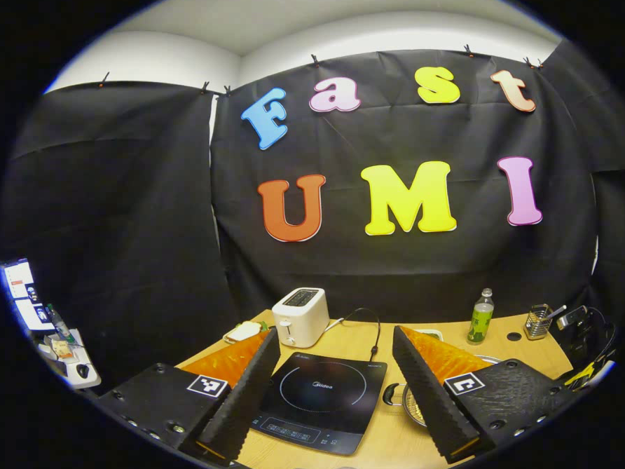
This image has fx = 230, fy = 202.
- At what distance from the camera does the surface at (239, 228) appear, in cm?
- 101.9 cm.
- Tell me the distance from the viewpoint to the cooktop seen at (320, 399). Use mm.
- 346 mm.
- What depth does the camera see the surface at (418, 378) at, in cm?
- 8.1 cm.
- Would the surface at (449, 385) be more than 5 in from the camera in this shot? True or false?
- False.
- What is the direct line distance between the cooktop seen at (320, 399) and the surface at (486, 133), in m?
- 1.080 m.
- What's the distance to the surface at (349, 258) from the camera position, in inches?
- 33.8 in.
